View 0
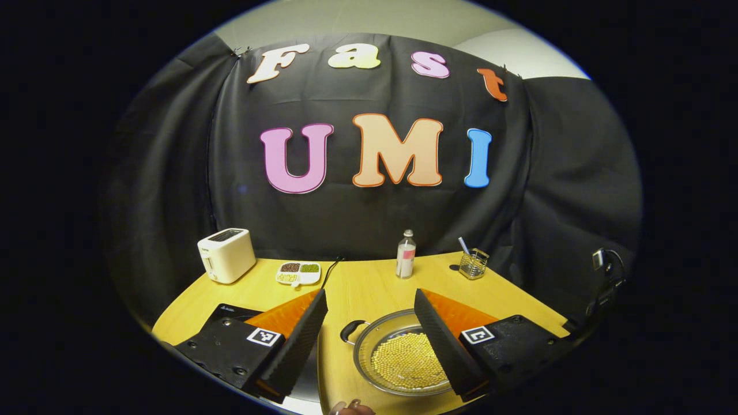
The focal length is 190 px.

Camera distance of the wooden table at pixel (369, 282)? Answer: 55.7 cm
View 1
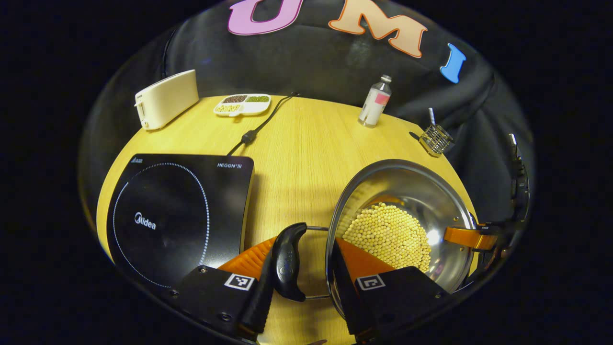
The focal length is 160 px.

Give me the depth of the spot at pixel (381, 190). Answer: 19.7 cm
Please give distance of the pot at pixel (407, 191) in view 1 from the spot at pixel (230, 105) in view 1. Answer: 47.7 cm
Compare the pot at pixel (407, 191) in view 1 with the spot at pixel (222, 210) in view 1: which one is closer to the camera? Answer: the spot at pixel (222, 210) in view 1
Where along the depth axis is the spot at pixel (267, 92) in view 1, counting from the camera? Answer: 47.5 cm
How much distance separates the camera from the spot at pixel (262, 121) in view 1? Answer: 33.8 cm
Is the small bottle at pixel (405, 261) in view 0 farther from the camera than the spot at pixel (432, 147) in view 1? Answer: yep
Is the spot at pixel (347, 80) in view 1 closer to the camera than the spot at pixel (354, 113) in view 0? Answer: yep
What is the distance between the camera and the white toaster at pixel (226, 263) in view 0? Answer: 44.3 cm
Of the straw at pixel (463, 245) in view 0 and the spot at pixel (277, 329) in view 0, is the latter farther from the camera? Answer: nope
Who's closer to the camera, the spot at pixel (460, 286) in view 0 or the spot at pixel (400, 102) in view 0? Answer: the spot at pixel (460, 286) in view 0
